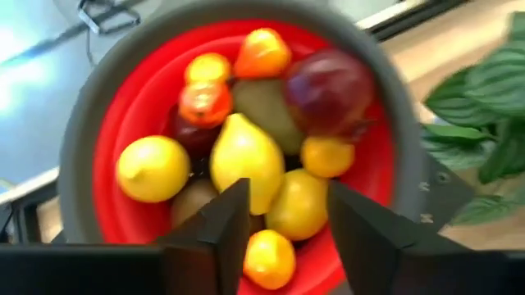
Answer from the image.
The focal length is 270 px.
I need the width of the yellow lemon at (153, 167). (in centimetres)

I'd say 4.3 cm.

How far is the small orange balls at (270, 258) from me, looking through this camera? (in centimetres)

Estimated at 14.8 cm.

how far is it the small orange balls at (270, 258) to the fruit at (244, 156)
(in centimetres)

That's roughly 5.9 cm.

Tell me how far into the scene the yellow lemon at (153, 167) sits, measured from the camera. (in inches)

Around 6.2 in.

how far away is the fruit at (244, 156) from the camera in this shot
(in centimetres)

Close to 15.4 cm.

